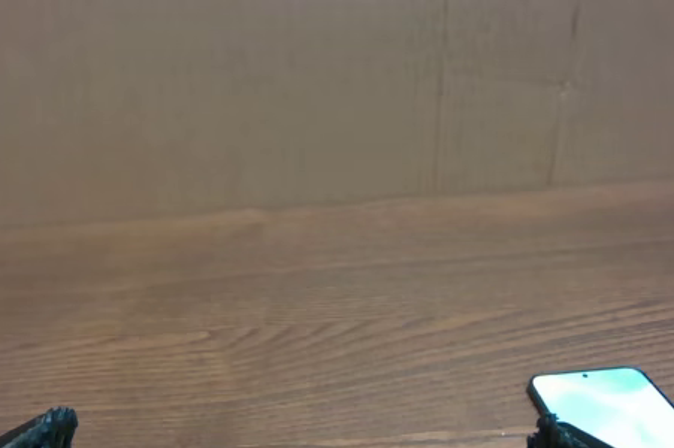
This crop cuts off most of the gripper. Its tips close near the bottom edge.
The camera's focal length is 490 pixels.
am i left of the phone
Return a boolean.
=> true
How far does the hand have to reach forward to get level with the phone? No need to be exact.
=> 161 millimetres
